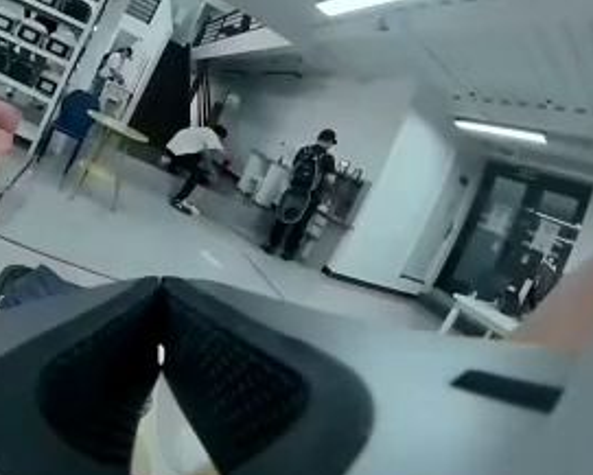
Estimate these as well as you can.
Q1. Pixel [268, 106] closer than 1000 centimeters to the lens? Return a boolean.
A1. True

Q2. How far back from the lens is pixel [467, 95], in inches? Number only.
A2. 167.9

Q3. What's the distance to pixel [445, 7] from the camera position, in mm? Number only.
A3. 2582

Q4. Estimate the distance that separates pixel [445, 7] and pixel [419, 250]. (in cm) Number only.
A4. 374.8

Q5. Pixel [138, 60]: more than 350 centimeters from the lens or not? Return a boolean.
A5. True

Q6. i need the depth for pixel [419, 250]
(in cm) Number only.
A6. 565.9

